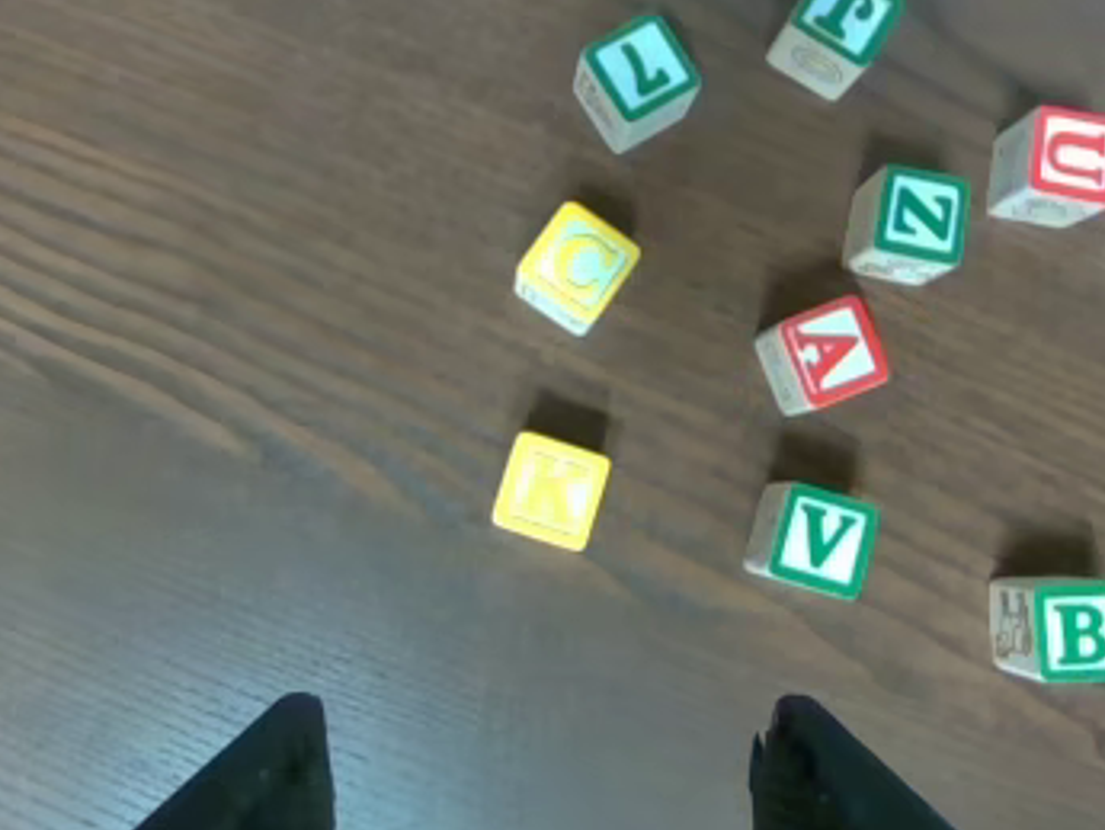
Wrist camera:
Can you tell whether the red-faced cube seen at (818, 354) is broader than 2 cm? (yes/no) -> yes
